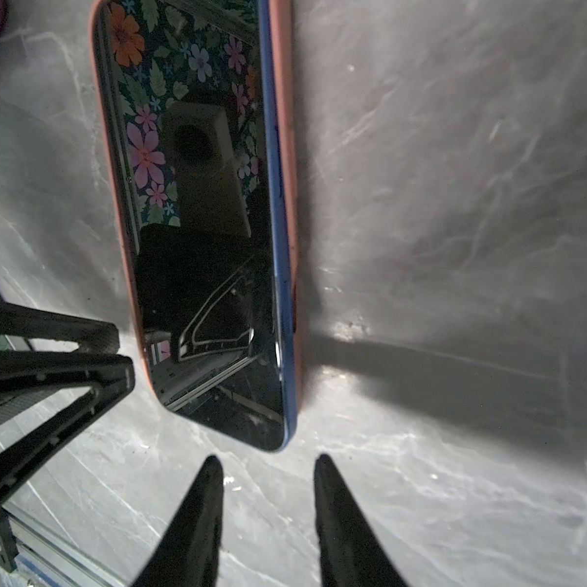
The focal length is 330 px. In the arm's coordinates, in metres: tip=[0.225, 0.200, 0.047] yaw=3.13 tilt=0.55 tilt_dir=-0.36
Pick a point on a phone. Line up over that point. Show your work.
Phone: at (190, 59)
Where the gripper would land: (289, 427)
Gap right in the image ~ -0.037 m
Gap up in the image ~ 0.109 m
Image right, in the arm's axes = (cos(yaw), sin(yaw)) = (cos(3.13), sin(3.13)) = (-1.000, 0.012)
Image up, in the arm's axes = (-sin(yaw), cos(yaw)) = (-0.012, -1.000)
Move = gap right * image right + gap up * image up = -0.037 * (-1.000, 0.012) + 0.109 * (-0.012, -1.000) = (0.036, -0.109) m
New position = tip + move = (0.225, 0.200) + (0.036, -0.109) = (0.261, 0.091) m
Distance to move = sqrt(0.036**2 + (-0.109)**2) = 0.115 m
Lined up before the move (within 0.02 m)? 0.115 >= 0.02, so no
